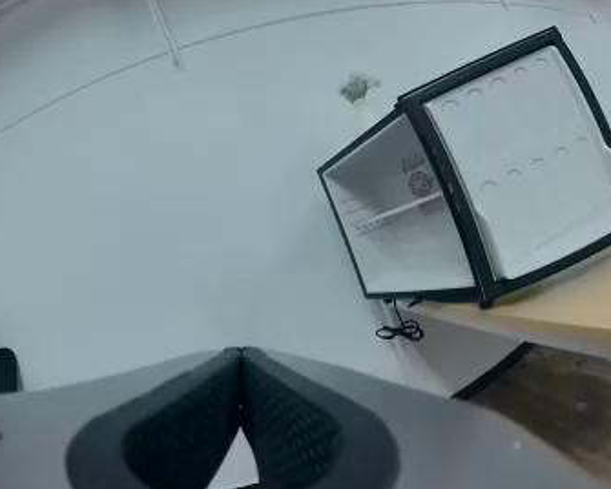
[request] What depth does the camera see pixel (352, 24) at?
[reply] 1292 mm.
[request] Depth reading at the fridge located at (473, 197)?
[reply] 529 mm.
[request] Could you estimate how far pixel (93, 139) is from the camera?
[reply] 959 mm.
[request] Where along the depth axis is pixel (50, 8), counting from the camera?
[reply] 860 mm.
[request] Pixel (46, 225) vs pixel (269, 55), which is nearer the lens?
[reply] Pixel (46, 225).
